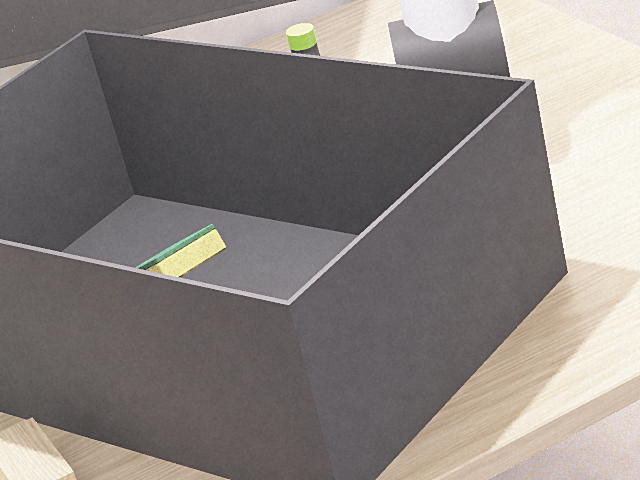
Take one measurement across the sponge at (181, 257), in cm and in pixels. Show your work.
Physical size ≈ 3.0 cm
Opposite edges: (174, 245), (189, 271)
Size in the image = √((189 - 174)² + (271 - 245)²) = 30 px
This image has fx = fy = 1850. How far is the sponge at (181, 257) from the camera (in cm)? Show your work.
Depth = focal length × physical size / size in the image = 1850 × 3.0 / 30 = 185.0 cm
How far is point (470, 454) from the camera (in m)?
1.650
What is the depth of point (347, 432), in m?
1.602
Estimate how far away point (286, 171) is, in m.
2.035
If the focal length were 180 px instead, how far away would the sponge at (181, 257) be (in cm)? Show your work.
Depth = focal length × physical size / size in the image = 180 × 3.0 / 30 = 18.0 cm
